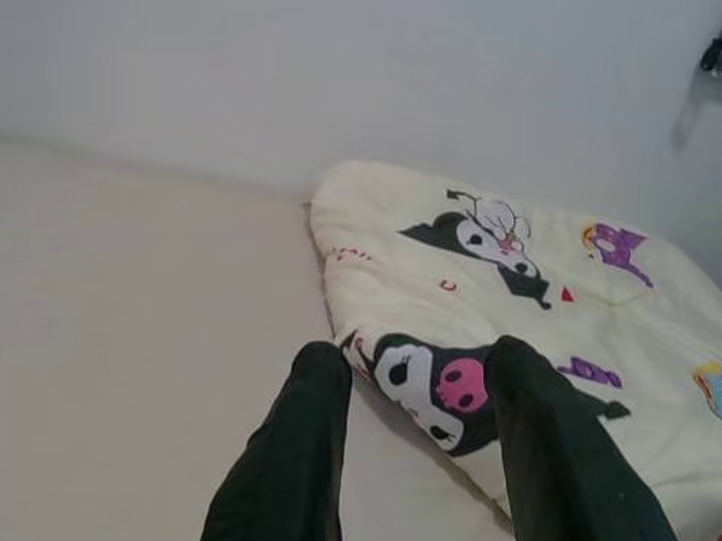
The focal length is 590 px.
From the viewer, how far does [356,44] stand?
809 mm

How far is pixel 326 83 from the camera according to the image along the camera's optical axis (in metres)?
0.82

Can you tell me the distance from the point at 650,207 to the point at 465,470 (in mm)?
701

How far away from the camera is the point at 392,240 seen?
2.286 ft

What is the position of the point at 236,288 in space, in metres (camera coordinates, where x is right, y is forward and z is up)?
(-0.129, 0.619, -0.019)

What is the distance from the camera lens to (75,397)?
439 millimetres

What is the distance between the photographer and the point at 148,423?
434mm

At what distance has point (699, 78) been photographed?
0.88m

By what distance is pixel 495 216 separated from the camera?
2.733ft

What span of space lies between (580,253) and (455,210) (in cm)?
19.8

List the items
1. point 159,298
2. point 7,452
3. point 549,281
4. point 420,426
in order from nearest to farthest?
point 7,452
point 420,426
point 159,298
point 549,281

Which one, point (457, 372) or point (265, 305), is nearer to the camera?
point (457, 372)

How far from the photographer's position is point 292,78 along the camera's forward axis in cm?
81.6

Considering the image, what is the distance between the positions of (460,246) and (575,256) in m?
0.19

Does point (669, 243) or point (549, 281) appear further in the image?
point (669, 243)

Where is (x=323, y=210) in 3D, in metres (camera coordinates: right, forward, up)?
(-0.047, 0.756, 0.077)

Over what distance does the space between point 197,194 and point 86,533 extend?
520 mm
